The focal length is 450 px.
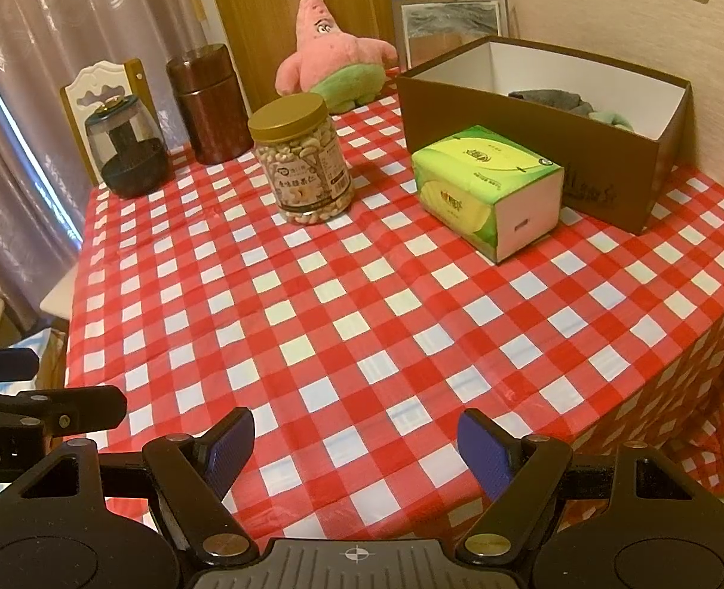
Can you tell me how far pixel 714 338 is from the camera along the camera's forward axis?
1.137 feet

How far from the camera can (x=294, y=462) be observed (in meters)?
0.322

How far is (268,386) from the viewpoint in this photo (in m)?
0.379

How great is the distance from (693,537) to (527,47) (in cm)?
72.1

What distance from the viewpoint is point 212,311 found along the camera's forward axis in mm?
459

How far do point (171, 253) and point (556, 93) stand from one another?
1.898 ft

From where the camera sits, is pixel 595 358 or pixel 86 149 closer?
pixel 595 358

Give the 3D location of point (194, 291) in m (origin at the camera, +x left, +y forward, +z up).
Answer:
(0.192, 0.489, 0.004)

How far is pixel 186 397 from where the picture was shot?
383mm

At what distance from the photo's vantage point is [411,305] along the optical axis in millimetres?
417

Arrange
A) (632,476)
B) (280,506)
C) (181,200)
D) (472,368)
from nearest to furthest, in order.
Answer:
(632,476) < (280,506) < (472,368) < (181,200)

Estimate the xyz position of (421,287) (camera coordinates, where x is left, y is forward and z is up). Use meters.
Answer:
(-0.057, 0.431, 0.007)

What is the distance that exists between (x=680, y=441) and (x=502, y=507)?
0.867 m

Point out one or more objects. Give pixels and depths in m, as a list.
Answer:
- green tissue pack (486, 188): 0.384 m
- brown open box (543, 134): 0.435 m
- pink starfish plush (334, 60): 0.684 m

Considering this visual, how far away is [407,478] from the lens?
295 millimetres

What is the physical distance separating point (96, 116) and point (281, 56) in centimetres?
37.2

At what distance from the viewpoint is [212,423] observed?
359mm

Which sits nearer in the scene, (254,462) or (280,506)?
(280,506)
